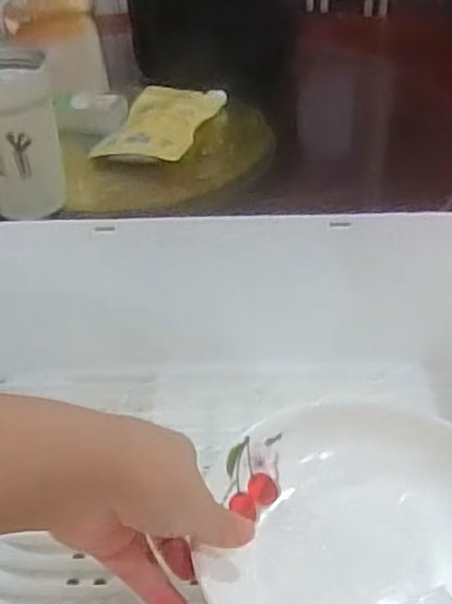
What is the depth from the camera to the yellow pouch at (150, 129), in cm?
81.6
